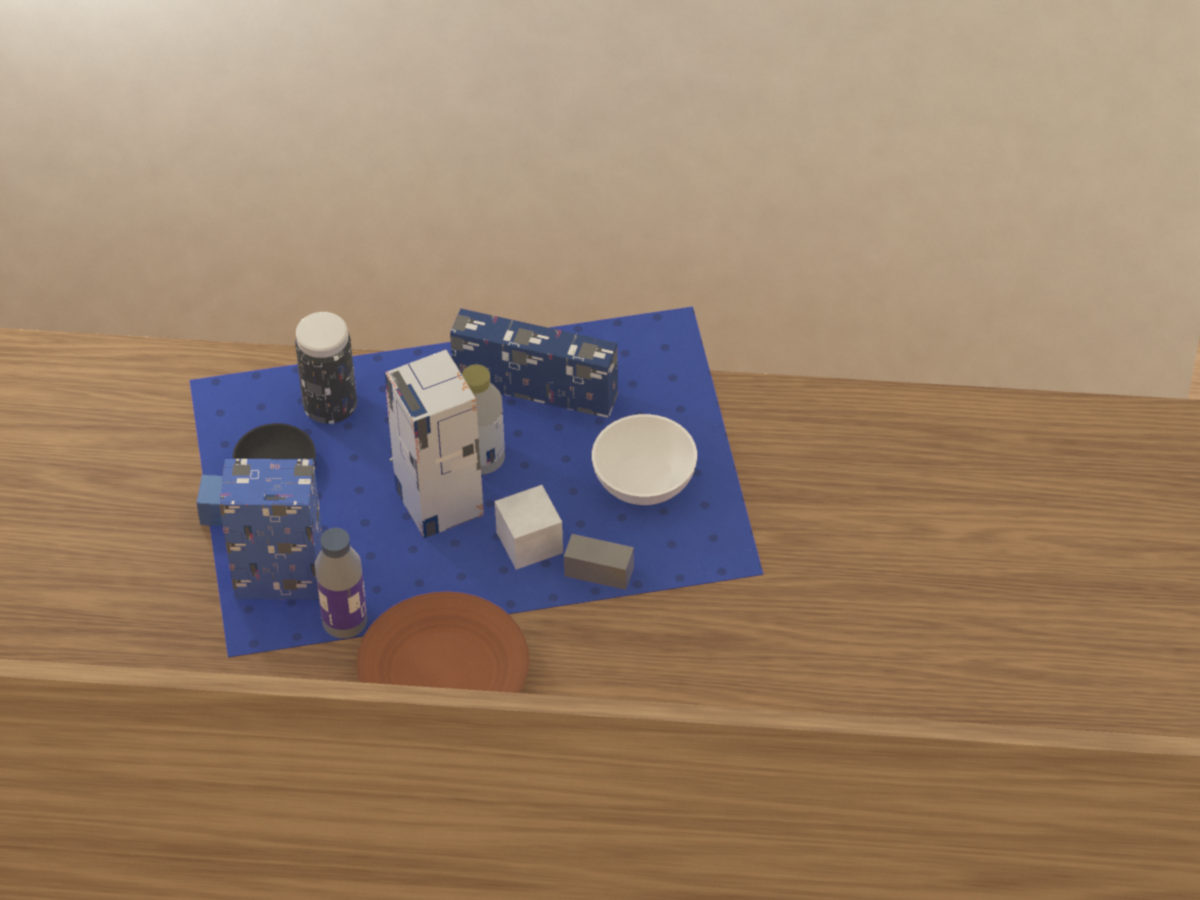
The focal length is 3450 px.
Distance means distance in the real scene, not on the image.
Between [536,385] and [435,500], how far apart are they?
0.213 metres

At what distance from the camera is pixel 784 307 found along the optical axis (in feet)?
14.084

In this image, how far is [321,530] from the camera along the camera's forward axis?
3691 millimetres

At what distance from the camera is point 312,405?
3.823 meters

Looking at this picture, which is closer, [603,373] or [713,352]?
[603,373]

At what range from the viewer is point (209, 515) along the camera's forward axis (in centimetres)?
374.6

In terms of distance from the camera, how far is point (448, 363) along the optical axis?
3637 mm

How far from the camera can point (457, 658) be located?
11.944 feet

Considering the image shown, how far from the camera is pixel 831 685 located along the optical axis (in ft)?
11.874

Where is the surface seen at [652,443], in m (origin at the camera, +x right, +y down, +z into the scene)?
(0.058, -0.007, 3.806)

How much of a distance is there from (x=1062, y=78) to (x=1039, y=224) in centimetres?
24.7

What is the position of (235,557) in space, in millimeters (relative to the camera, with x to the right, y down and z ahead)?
(-384, 113, 3639)

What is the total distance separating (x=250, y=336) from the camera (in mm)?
4430

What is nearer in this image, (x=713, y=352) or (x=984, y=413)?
(x=984, y=413)

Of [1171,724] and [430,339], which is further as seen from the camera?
[430,339]

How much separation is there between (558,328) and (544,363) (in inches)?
5.26

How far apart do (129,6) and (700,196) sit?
71.4cm
